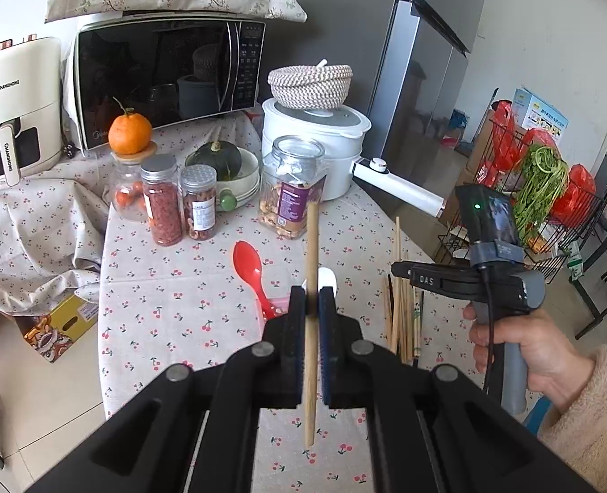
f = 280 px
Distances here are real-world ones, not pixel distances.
> How far are point [187, 355] and point [93, 140] from each other?
17.1 in.
> Checking: how far is point [165, 145] from my camera right now?
22.2 in.
> Is point [534, 121] less than 50 in away from where the picture was taken? Answer yes or no.
Yes.
> Give the range difference of point [81, 262] relative to point [93, 140].
4.0 in.
> Need depth of point [187, 355] from the camera.
12.1 in.
